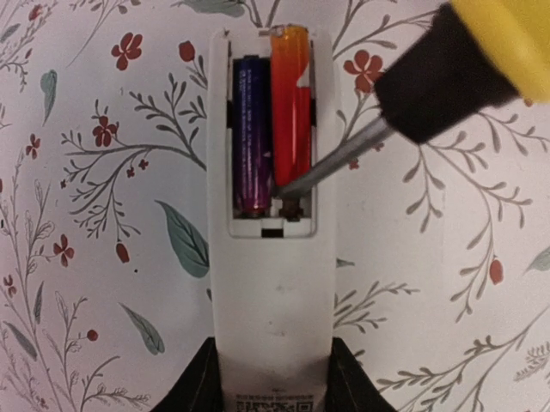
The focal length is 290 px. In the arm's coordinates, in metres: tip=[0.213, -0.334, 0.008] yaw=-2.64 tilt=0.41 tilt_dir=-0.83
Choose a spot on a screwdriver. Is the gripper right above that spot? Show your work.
Screwdriver: at (482, 56)
Spot straight below the gripper: (273, 350)
Offset right in the picture ~ 0.035 m
Offset up in the picture ~ 0.073 m
Picture right, in the arm's axes = (cos(yaw), sin(yaw)) = (cos(-2.64), sin(-2.64)) = (-0.877, -0.481)
Picture up, in the arm's axes = (-sin(yaw), cos(yaw)) = (0.481, -0.877)
Move = offset right * picture right + offset up * picture up = 0.035 * (-0.877, -0.481) + 0.073 * (0.481, -0.877) = (0.004, -0.081) m
New position = tip + move = (0.213, -0.334) + (0.004, -0.081) = (0.217, -0.415) m
Distance to move = sqrt(0.004**2 + (-0.081)**2) = 0.081 m
Lined up (within 0.02 m)? 0.081 >= 0.02, so no
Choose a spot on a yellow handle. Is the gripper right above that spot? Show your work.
Yellow handle: at (509, 49)
Spot straight below the gripper: (273, 350)
Offset right in the picture ~ 0.042 m
Offset up in the picture ~ 0.076 m
Picture right, in the arm's axes = (cos(yaw), sin(yaw)) = (cos(-2.64), sin(-2.64)) = (-0.877, -0.481)
Picture up, in the arm's axes = (-sin(yaw), cos(yaw)) = (0.481, -0.877)
Move = offset right * picture right + offset up * picture up = 0.042 * (-0.877, -0.481) + 0.076 * (0.481, -0.877) = (0.000, -0.087) m
New position = tip + move = (0.213, -0.334) + (0.000, -0.087) = (0.213, -0.421) m
Distance to move = sqrt(0.000**2 + (-0.087)**2) = 0.087 m
Lined up (within 0.02 m)? 0.087 >= 0.02, so no
